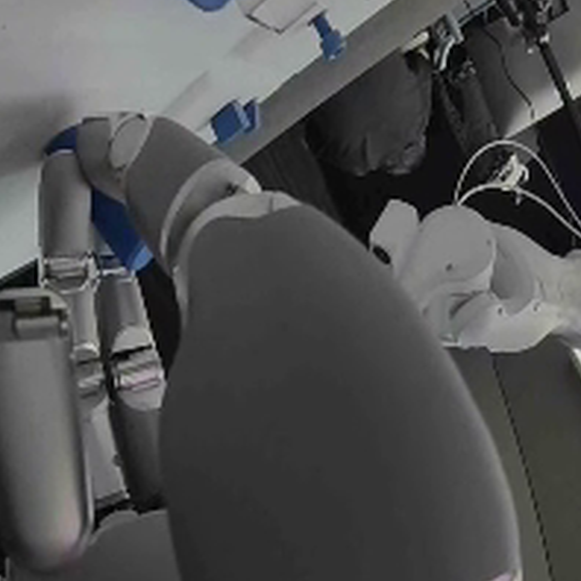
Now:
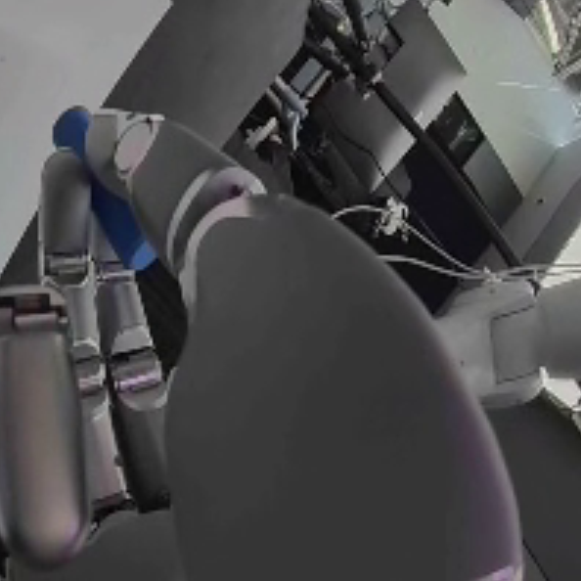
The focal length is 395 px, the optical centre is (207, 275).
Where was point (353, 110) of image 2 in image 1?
[505, 54]
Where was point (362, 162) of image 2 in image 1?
[505, 103]
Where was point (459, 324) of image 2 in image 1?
[572, 266]
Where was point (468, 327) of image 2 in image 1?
[577, 272]
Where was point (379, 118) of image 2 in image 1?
[527, 73]
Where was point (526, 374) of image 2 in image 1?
out of view
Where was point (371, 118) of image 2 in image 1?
[519, 69]
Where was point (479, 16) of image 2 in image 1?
out of view
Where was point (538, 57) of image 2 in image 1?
out of view
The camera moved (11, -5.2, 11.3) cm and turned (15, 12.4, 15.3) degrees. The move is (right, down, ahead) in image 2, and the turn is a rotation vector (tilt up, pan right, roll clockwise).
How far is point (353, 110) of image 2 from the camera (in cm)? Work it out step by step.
Same point in image 1: (505, 54)
Lens distortion: too large to triangulate
Depth by eye ≈ 149.6 cm
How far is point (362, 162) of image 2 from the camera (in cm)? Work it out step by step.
Same point in image 1: (505, 103)
Lens distortion: too large to triangulate
Depth by eye ≈ 156.4 cm
